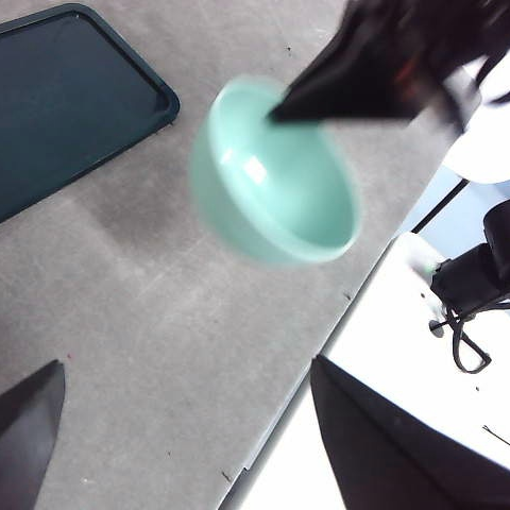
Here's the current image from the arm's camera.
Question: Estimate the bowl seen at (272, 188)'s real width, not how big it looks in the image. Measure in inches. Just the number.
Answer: 4.5

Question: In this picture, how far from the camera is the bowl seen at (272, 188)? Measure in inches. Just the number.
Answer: 14.1

